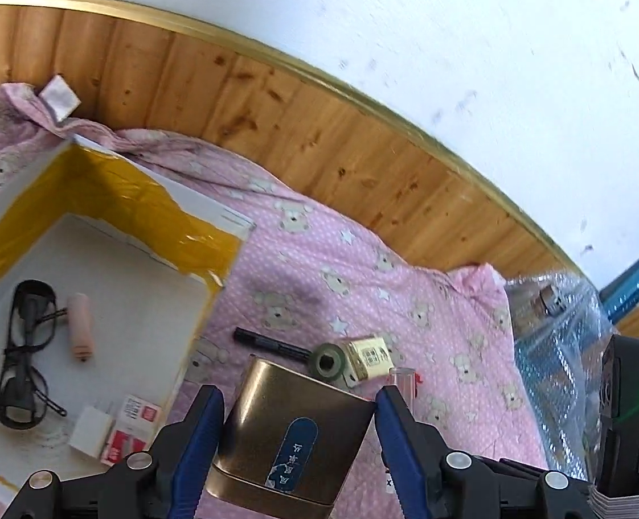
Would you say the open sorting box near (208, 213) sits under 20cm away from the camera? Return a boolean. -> False
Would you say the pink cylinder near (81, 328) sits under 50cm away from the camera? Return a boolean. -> True
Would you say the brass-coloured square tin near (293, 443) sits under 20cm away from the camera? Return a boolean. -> True
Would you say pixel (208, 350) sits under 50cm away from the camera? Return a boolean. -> True
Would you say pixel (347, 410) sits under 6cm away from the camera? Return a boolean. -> False
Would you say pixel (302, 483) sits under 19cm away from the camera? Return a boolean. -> True
